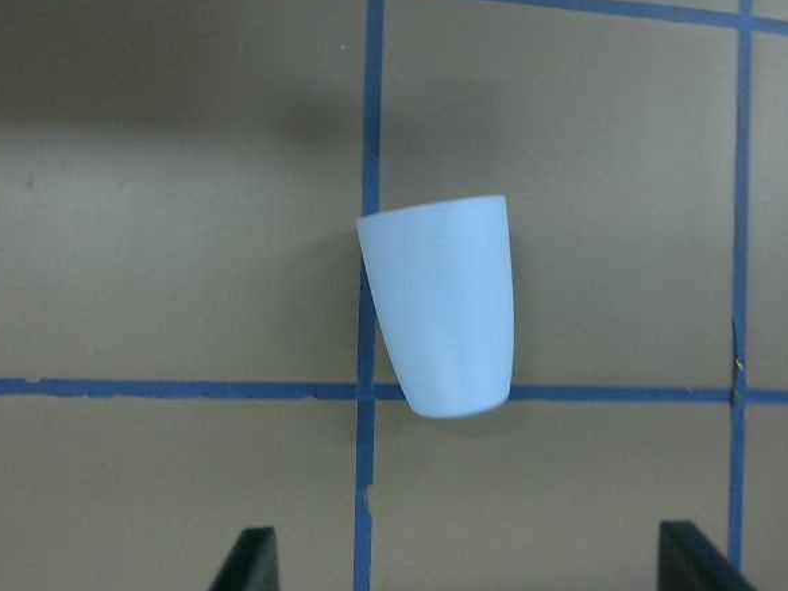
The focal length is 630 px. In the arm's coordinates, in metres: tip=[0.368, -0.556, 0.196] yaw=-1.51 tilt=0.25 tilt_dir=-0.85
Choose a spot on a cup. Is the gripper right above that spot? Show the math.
Cup: at (436, 258)
Where the gripper would land: (372, 435)
Gap right in the image ≈ 0.022 m
Gap up in the image ≈ 0.090 m
Image right, in the arm's axes = (cos(yaw), sin(yaw)) = (cos(-1.51), sin(-1.51)) = (0.061, -0.998)
Image up, in the arm's axes = (-sin(yaw), cos(yaw)) = (0.998, 0.061)
Move = gap right * image right + gap up * image up = 0.022 * (0.061, -0.998) + 0.090 * (0.998, 0.061) = (0.091, -0.016) m
Goal = tip + move = (0.368, -0.556) + (0.091, -0.016) = (0.459, -0.572) m
Distance to move = sqrt(0.091^2 + (-0.016)^2) = 0.092 m
Lined up (within 0.02 m)? 0.092 >= 0.02, so no
